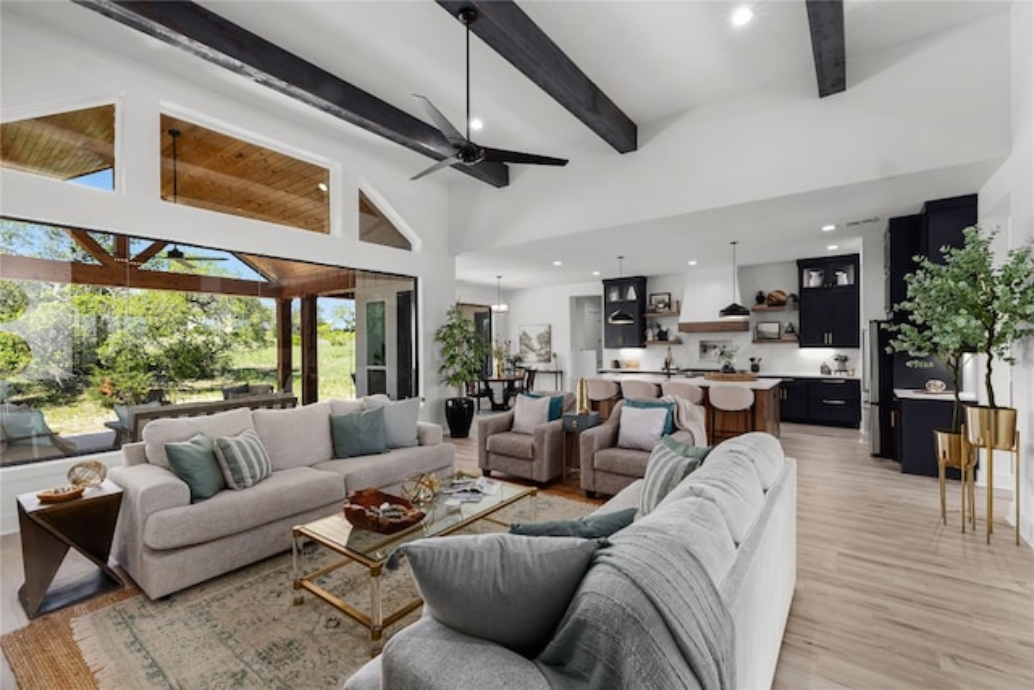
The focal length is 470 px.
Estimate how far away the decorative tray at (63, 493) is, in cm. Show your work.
Endpoints: (36, 497), (85, 489)
Real size: about 26.3 cm
Size in the image = sqrt((85 - 36)^2 + (497 - 489)^2) = 50 px
Distance from the camera = focal length * real size / size in the image = 470 * 26.3 / 50 = 247.2 cm
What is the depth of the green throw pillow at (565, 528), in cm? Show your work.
Endpoints: (509, 532), (636, 515)
Real size: about 38.8 cm
Size in the image = sqrt((636 - 509)^2 + (532 - 515)^2) = 128 px
Distance from the camera = focal length * real size / size in the image = 470 * 38.8 / 128 = 142.5 cm
